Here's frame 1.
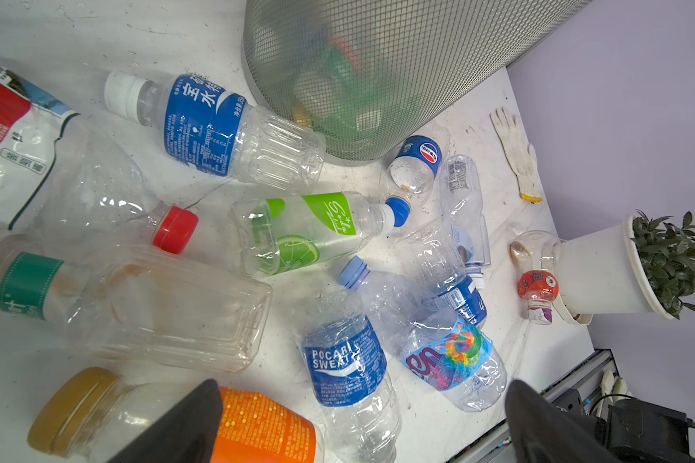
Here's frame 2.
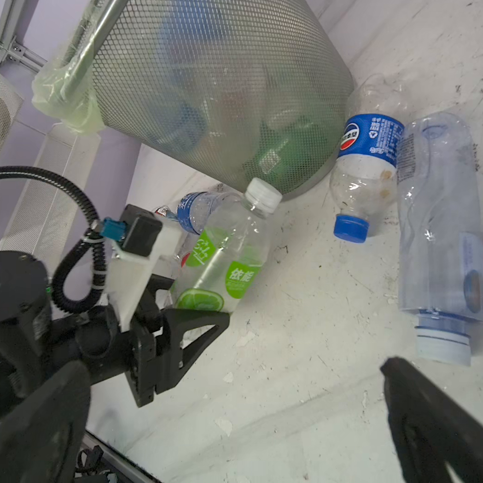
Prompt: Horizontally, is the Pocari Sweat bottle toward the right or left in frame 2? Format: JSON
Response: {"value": "right"}

